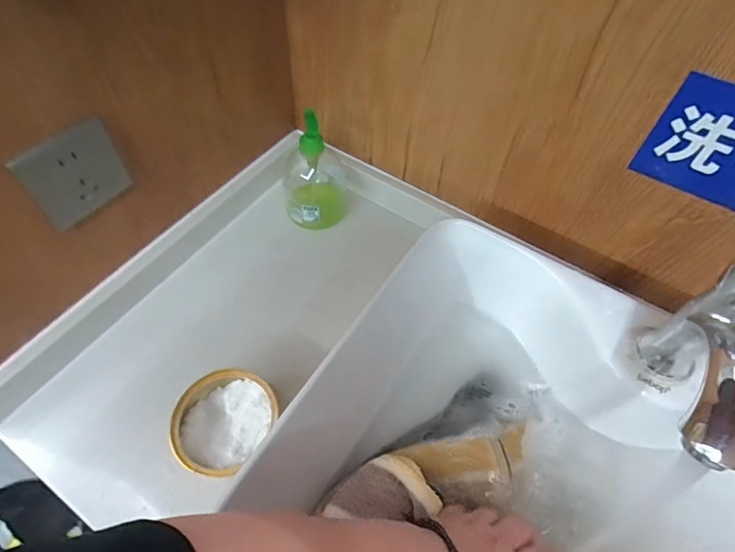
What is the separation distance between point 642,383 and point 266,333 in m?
0.386

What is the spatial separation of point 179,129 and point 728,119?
20.41 inches

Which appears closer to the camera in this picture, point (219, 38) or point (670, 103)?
point (670, 103)

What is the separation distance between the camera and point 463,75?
0.460 metres

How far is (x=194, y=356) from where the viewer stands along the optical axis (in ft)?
1.646

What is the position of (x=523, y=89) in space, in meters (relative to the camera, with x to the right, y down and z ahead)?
(0.154, -0.185, 0.434)

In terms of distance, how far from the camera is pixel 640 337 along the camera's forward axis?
0.379 metres

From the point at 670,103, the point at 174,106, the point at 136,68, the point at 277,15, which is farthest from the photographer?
the point at 277,15

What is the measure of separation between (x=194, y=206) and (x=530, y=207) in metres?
0.419

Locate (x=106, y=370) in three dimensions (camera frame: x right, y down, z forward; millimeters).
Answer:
(-280, 102, 471)

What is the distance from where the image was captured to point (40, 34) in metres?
0.346

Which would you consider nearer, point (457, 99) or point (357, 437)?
point (357, 437)

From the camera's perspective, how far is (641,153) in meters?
0.409

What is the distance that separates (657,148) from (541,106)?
0.363 ft

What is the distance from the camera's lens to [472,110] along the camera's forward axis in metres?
0.482

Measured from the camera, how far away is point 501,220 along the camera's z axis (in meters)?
0.561

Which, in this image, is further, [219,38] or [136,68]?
[219,38]

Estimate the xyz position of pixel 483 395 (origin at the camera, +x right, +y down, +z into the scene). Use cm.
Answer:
(11.5, 11.9, 43.6)

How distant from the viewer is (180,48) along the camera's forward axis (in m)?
0.443

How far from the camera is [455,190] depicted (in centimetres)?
57.4

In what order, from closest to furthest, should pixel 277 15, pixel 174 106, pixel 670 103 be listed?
1. pixel 670 103
2. pixel 174 106
3. pixel 277 15

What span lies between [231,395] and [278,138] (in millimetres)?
368
